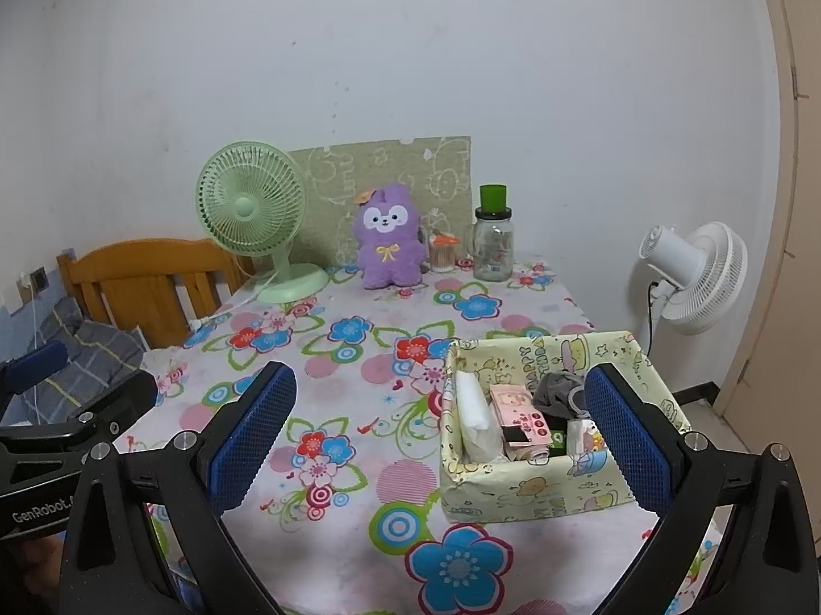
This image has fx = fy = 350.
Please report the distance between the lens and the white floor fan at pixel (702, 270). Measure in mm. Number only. 638
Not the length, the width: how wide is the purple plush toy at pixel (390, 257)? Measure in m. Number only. 0.124
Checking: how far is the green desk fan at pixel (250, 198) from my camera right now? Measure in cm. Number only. 53.1
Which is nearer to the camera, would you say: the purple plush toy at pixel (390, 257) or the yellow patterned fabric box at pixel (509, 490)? yellow patterned fabric box
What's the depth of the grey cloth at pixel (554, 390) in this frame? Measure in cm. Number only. 28.7
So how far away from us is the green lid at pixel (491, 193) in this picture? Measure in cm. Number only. 64.4
